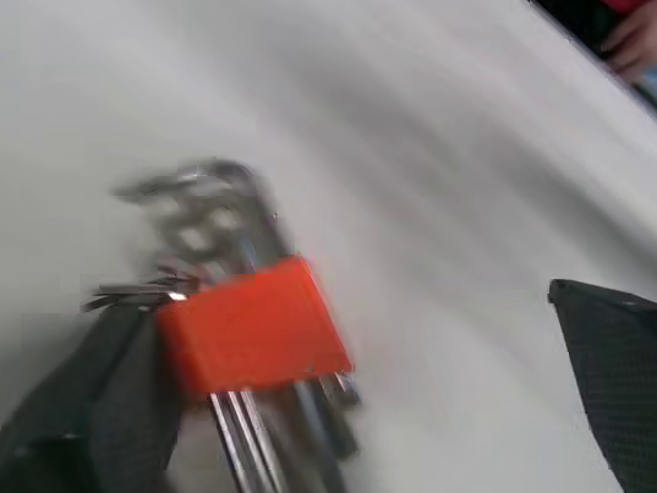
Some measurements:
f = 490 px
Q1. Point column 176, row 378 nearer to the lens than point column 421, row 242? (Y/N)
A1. Y

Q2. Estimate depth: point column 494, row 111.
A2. around 0.285 metres

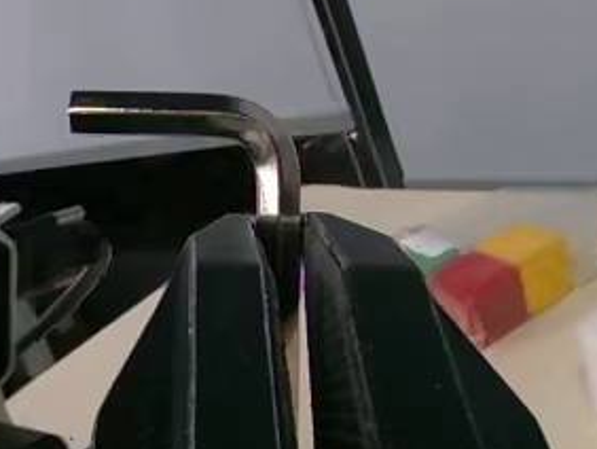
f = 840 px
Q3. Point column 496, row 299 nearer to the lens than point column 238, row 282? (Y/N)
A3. N

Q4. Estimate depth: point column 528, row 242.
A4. around 0.559 metres

